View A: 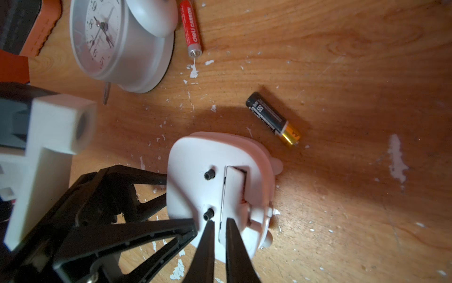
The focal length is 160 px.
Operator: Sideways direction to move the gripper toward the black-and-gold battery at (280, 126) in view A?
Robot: Right.
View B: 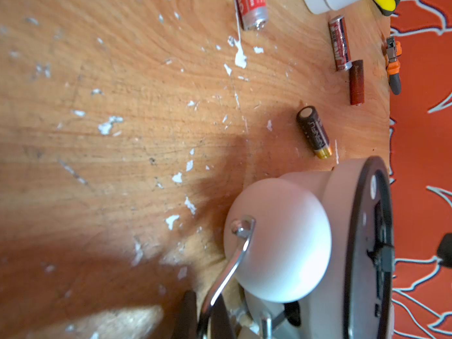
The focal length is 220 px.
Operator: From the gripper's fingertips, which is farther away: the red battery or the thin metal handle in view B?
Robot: The red battery.
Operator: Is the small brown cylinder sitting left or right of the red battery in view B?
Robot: Right.
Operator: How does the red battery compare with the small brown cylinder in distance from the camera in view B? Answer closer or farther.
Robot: Closer.
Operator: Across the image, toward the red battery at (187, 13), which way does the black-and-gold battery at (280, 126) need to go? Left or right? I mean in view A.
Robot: Left.
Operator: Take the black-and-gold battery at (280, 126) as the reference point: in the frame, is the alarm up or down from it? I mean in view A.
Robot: Up.
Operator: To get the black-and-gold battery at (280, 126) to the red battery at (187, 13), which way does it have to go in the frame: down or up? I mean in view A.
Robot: Up.
